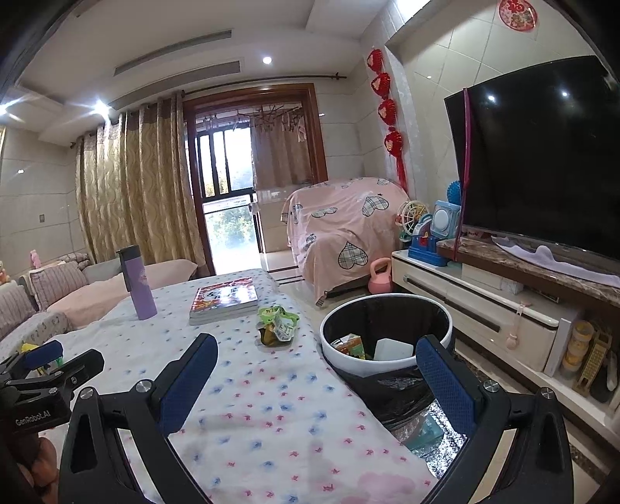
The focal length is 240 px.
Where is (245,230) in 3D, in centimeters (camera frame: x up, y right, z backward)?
(58.2, -113.7, -375.8)

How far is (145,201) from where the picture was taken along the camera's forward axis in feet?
6.392

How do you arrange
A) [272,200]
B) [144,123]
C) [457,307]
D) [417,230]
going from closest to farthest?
[457,307], [417,230], [144,123], [272,200]

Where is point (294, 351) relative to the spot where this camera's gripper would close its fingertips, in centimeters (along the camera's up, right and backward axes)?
(-9.1, -3.2, -21.4)

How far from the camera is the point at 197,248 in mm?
2212

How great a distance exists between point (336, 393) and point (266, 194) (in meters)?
3.647

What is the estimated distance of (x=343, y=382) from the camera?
27.0cm

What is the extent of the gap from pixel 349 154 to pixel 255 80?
138.3cm

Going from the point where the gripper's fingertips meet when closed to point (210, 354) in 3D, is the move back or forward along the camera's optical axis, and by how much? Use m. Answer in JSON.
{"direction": "back", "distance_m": 0.034}

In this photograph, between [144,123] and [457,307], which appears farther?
[144,123]

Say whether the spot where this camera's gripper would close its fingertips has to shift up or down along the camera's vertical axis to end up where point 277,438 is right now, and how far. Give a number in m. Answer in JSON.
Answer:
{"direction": "down", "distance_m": 0.137}

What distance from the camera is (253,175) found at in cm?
348.2

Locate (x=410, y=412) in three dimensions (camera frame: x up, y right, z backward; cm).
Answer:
(-19.5, 12.7, -25.6)

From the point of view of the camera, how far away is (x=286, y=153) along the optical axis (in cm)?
346.2

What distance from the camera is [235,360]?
33.9 centimetres

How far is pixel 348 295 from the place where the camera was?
1.707 meters

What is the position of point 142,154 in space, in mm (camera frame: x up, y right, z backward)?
(1168, -1810, -1816)

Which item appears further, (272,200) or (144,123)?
(272,200)

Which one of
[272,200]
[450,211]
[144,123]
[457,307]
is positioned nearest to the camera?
[457,307]

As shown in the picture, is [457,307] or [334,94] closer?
[457,307]

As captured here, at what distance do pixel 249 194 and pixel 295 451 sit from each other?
3.905 meters

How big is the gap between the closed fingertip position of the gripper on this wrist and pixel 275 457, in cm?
15.4

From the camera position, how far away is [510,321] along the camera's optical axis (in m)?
0.623

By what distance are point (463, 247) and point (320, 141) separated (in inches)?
77.26

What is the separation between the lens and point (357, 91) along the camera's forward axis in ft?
6.694

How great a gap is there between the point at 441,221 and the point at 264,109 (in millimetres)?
2692

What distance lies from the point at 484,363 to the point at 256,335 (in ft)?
3.056
